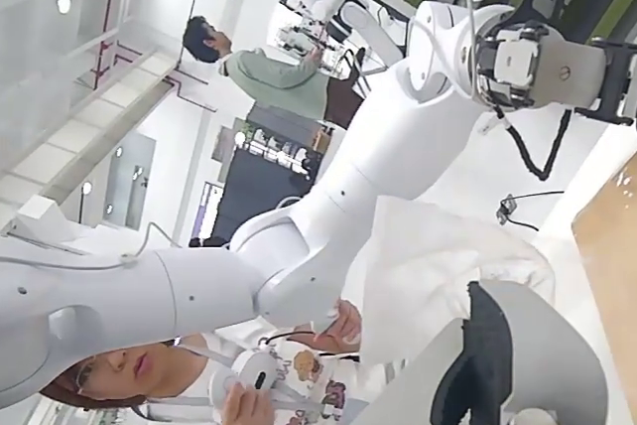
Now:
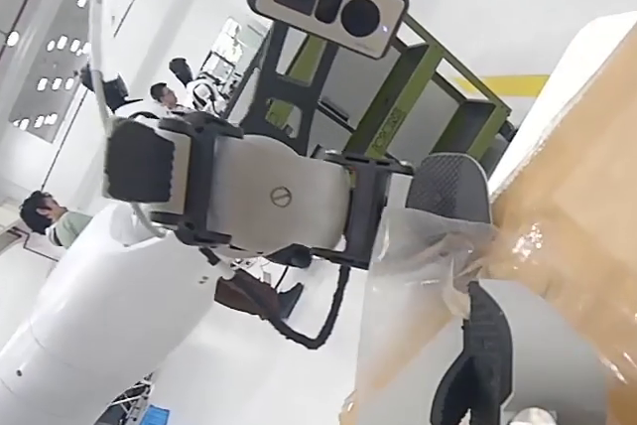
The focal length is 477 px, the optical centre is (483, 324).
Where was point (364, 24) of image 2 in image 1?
out of view
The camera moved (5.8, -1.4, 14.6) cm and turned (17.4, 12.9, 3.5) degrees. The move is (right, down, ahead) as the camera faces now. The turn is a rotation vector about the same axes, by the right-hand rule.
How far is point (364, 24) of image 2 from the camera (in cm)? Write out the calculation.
Match in image 1: out of view, so can't triangulate
Depth ≈ 21.5 cm
